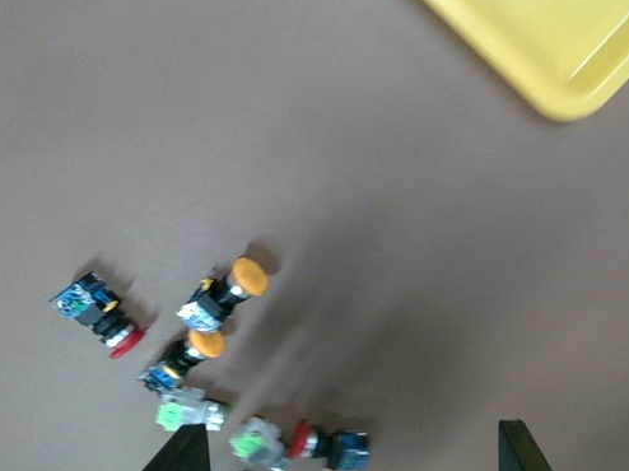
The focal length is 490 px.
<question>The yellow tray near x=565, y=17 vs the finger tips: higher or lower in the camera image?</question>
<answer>higher</answer>
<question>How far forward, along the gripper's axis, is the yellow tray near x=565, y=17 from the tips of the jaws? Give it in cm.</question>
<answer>23.5</answer>
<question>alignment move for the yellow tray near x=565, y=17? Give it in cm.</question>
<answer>right by 15.1; up by 21.3</answer>
